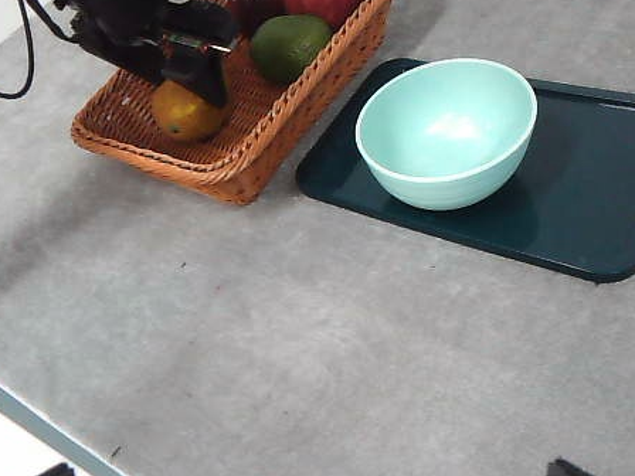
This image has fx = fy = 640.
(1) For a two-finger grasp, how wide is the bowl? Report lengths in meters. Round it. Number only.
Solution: 0.12
